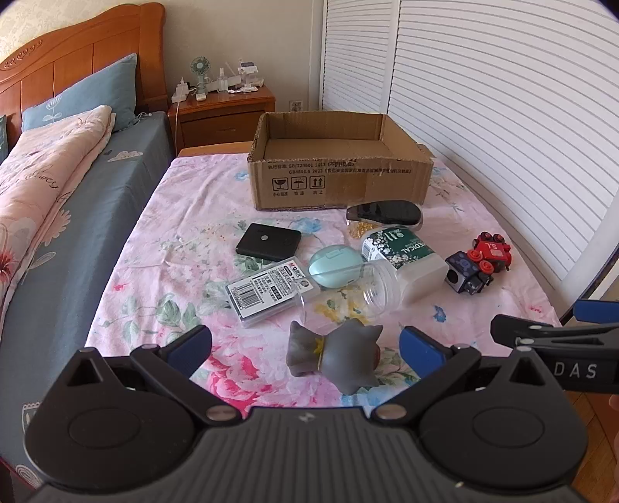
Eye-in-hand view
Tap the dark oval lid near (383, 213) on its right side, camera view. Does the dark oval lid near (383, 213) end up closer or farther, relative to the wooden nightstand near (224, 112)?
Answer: Closer
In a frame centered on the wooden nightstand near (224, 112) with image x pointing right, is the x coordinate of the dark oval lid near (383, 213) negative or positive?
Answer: Positive
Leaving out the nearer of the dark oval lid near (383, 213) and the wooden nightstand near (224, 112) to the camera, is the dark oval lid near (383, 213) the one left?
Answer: No
